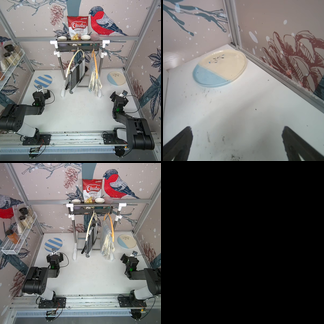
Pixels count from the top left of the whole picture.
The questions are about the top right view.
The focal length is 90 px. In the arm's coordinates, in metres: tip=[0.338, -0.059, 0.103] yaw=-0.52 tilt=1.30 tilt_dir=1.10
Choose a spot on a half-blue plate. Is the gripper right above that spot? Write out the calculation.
Half-blue plate: at (219, 68)
Where the gripper would land: (245, 153)
Gap right in the image ≈ -0.083 m
Gap up in the image ≈ 0.241 m
Image right, in the arm's axes = (cos(yaw), sin(yaw)) = (cos(-0.52), sin(-0.52)) = (0.868, -0.497)
Image up, in the arm's axes = (-sin(yaw), cos(yaw)) = (0.497, 0.868)
Move = gap right * image right + gap up * image up = -0.083 * (0.868, -0.497) + 0.241 * (0.497, 0.868) = (0.048, 0.250) m
Goal = tip + move = (0.338, -0.059) + (0.048, 0.250) = (0.386, 0.191) m
Length of the move = sqrt(0.048^2 + 0.250^2) = 0.255 m
Lined up (within 0.02 m)? 0.255 >= 0.02, so no
